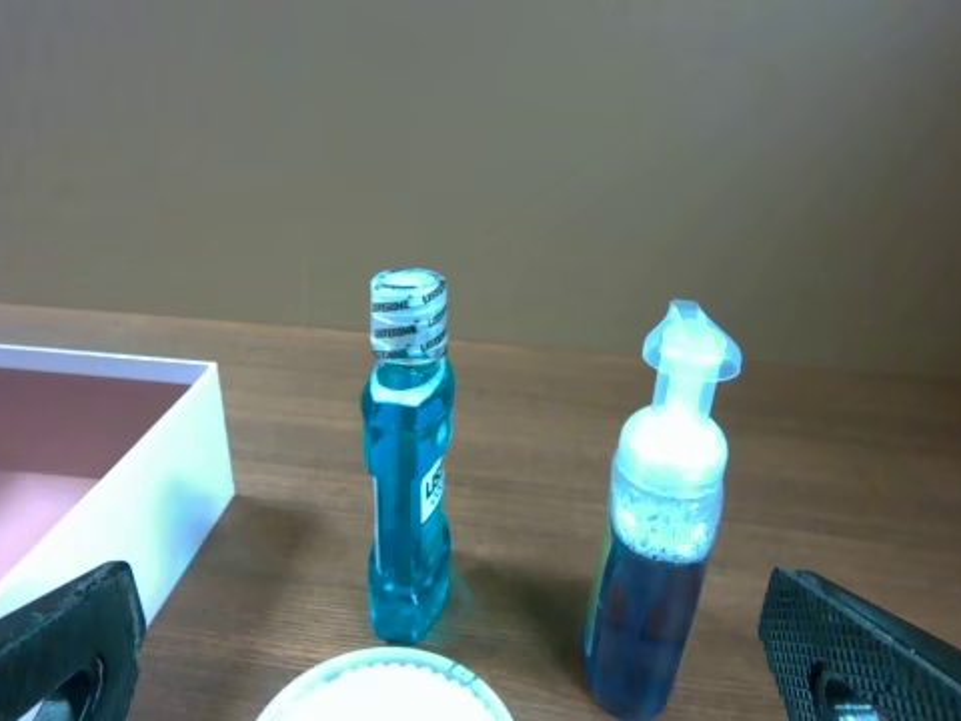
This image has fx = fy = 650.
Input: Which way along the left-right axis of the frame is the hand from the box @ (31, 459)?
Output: right
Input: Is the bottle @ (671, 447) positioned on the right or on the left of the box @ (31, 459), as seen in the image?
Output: right
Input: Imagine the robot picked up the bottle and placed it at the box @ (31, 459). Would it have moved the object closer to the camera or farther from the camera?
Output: farther
